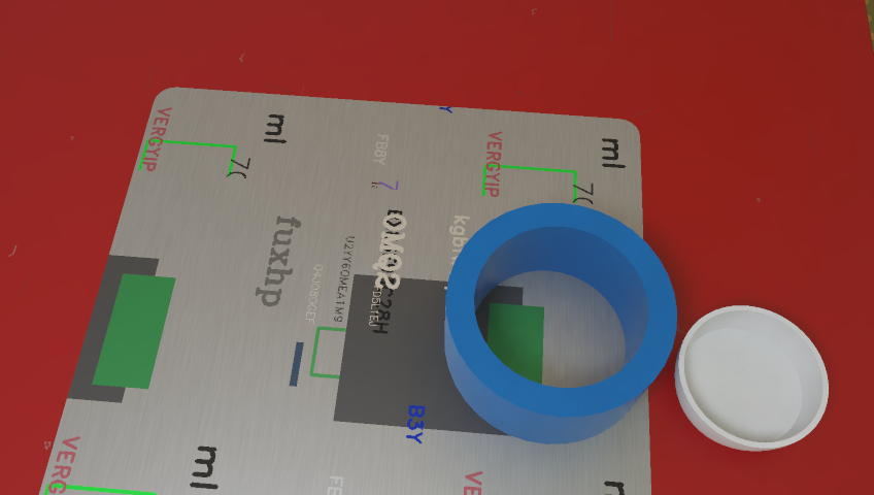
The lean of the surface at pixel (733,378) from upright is 90 deg.
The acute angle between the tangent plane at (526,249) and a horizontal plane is 90 deg.
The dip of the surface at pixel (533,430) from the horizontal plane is 90 deg.
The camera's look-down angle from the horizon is 63 deg.
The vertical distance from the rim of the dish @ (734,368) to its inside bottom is 1.7 cm.
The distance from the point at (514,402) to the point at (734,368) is 12.1 cm.
